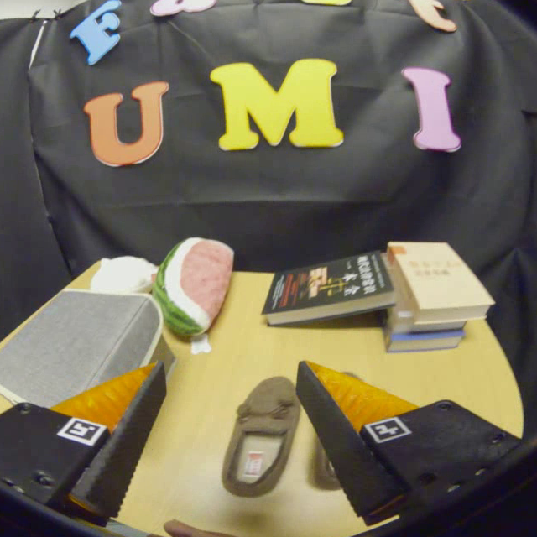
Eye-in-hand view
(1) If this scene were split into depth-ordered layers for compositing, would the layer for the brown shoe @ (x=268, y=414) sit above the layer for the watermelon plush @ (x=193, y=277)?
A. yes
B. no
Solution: A.
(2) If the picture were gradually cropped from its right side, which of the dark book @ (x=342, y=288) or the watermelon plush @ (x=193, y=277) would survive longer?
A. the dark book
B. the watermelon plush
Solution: B.
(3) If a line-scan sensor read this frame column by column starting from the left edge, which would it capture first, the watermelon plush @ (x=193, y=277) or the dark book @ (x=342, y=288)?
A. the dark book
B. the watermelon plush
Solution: B.
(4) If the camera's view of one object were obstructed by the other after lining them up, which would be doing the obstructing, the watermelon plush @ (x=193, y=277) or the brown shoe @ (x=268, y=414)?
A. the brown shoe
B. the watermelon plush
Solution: A.
